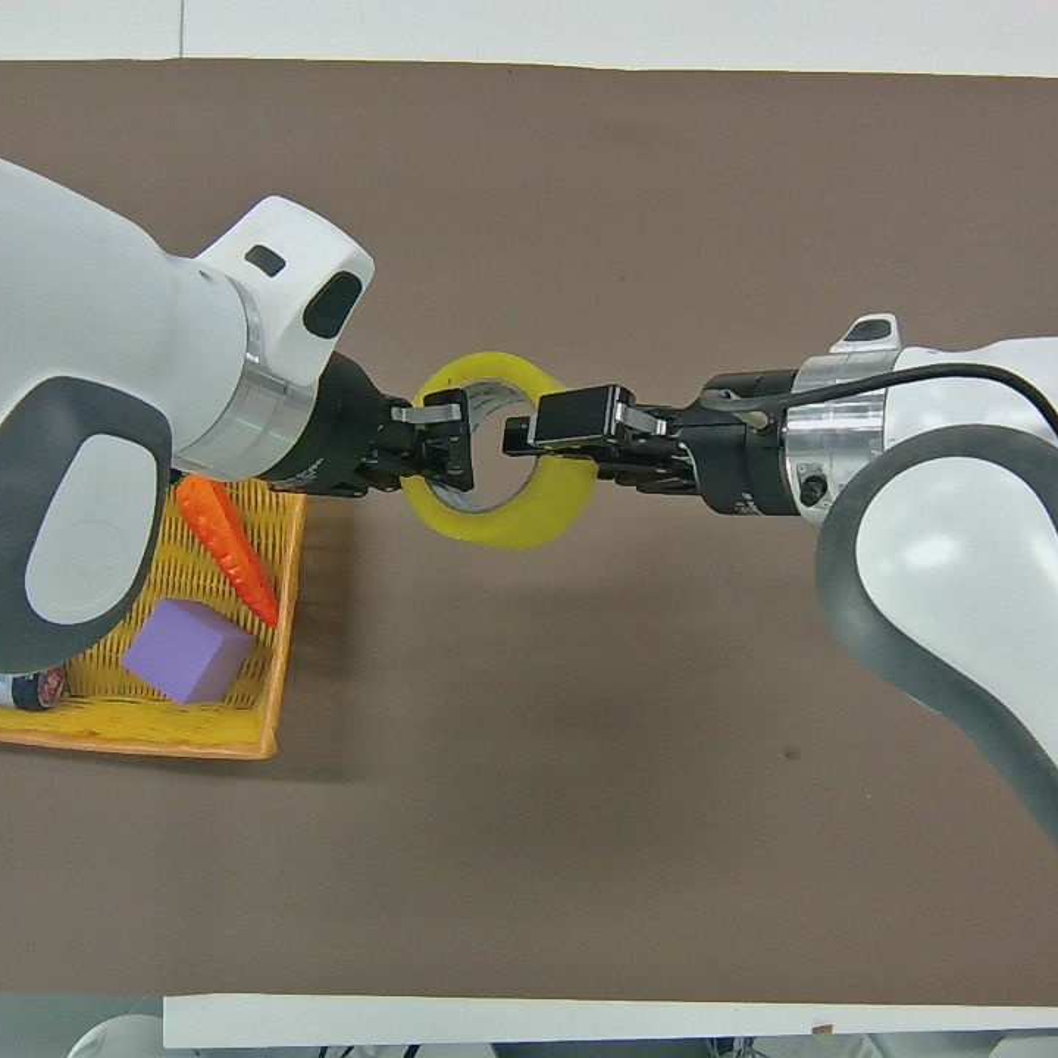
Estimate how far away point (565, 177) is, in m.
0.880
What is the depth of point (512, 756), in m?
0.838
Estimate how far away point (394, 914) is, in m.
0.819
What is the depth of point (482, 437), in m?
0.857
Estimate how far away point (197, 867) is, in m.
0.818
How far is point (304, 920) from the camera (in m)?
0.819
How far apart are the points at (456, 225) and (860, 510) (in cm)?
62.7
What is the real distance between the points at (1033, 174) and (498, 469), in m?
0.534
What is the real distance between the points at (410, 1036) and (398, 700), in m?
0.270
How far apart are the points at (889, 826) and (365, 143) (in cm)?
73.8
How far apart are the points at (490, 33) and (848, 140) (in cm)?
33.0
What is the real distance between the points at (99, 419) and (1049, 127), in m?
0.835
